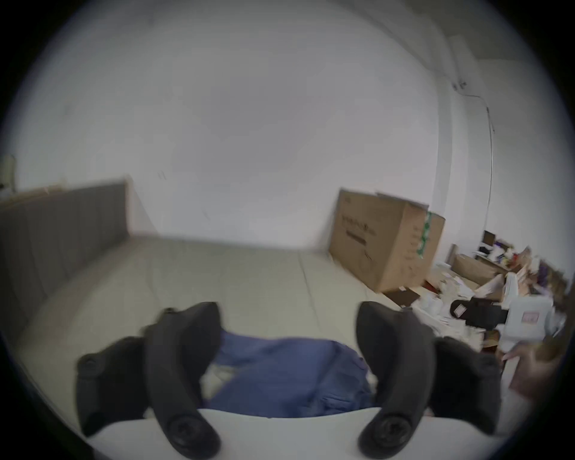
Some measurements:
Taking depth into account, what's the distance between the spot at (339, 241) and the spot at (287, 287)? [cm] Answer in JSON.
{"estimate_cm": 59.5}
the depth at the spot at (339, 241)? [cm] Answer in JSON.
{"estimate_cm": 121.0}
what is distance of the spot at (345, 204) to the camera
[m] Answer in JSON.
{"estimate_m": 1.177}
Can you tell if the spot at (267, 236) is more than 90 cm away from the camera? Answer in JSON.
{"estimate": true}
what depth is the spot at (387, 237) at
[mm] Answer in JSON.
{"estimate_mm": 783}
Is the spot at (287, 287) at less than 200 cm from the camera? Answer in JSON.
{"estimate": true}
